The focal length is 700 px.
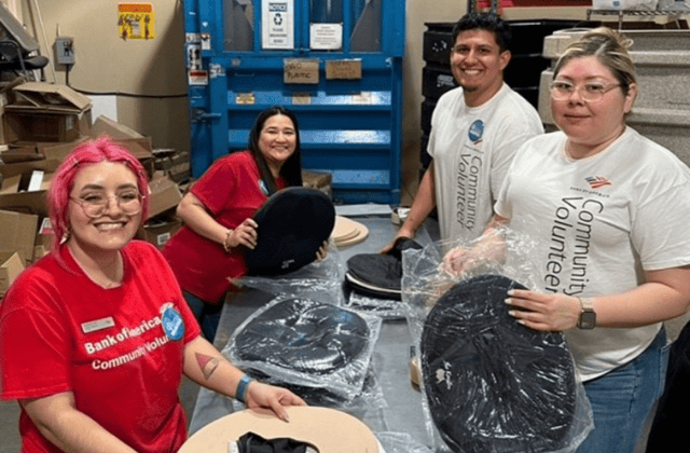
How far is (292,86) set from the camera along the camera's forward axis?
13.5 feet

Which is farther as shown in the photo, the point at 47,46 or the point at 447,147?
the point at 47,46

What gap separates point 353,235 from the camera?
8.99 ft

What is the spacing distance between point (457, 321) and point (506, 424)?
21 centimetres

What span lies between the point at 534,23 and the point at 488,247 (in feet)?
6.31

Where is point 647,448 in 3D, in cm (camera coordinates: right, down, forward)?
(39, 28, 89)

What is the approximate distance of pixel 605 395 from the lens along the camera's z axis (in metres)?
1.53

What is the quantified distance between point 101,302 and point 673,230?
1.11 metres

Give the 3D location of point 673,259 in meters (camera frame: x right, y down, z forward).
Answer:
(0.64, 0.06, 1.37)

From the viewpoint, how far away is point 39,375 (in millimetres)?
1213

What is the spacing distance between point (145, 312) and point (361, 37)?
9.98 ft

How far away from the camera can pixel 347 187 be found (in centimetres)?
432

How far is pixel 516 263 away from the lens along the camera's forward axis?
5.01ft

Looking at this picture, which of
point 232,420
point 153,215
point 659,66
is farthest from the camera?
point 153,215

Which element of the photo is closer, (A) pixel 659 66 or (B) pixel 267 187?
(A) pixel 659 66

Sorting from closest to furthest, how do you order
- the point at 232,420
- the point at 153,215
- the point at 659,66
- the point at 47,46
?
the point at 232,420 < the point at 659,66 < the point at 153,215 < the point at 47,46

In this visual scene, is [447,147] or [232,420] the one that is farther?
[447,147]

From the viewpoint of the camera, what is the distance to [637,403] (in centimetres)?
153

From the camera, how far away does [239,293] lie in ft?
7.27

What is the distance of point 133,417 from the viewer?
135cm

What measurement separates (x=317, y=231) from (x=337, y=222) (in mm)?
598

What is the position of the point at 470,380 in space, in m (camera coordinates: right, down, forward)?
(0.24, 0.30, 1.36)

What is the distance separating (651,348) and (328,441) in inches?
29.8
